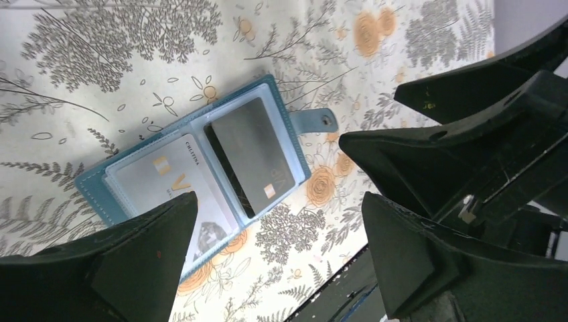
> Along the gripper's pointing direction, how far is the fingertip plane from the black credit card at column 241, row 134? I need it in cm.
~7.8 cm.
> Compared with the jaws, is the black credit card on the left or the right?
Left.
